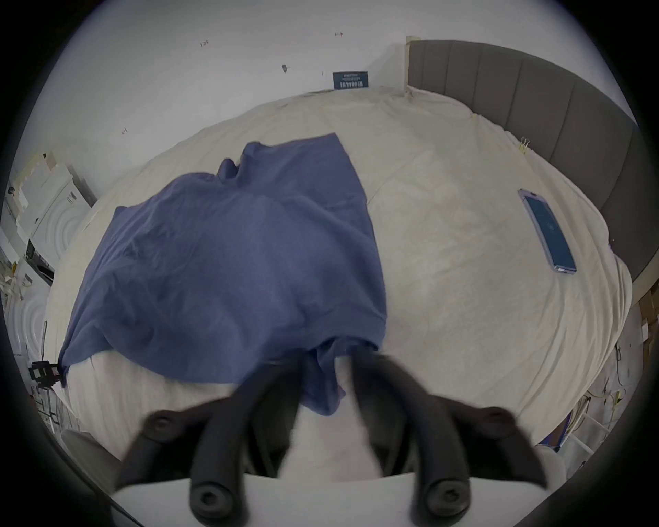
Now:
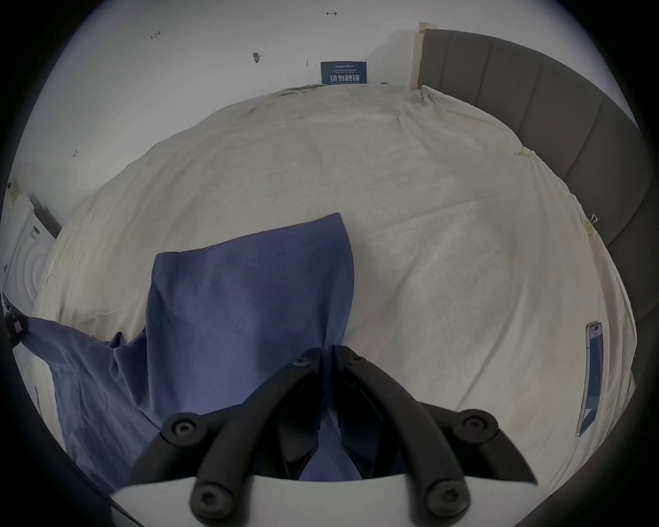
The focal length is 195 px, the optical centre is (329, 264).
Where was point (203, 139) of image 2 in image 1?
[253, 120]
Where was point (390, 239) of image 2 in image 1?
[356, 138]
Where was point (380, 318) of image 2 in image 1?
[347, 153]
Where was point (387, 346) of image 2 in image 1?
[350, 158]
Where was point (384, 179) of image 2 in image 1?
[359, 124]
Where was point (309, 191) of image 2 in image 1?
[322, 130]
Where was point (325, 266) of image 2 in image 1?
[326, 143]
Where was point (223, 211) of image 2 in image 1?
[279, 138]
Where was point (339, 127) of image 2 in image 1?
[341, 110]
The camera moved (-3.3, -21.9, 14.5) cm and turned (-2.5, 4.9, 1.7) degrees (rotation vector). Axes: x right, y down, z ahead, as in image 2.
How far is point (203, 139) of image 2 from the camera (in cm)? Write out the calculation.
Same point in image 1: (253, 120)
Lens distortion: too large to triangulate
Estimated depth ≈ 31.6 cm
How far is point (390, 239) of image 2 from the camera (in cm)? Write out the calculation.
Same point in image 1: (356, 138)
Lens distortion: too large to triangulate
Estimated depth ≈ 14.8 cm
